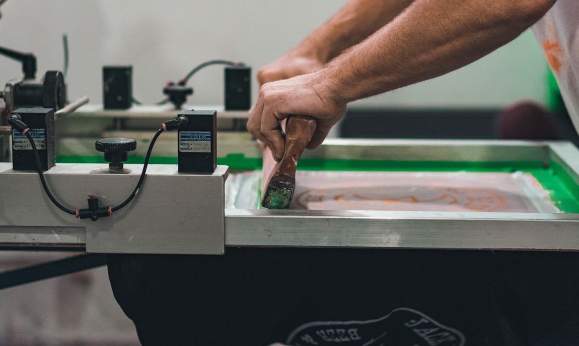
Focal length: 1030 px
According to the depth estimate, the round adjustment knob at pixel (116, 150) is 980 mm from the camera.
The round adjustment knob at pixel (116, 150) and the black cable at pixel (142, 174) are 41 mm apart.
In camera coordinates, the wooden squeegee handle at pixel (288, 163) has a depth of 1094 mm.
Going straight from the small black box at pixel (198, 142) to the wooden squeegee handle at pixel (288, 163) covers 143 mm.
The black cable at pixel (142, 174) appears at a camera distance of 961 mm.
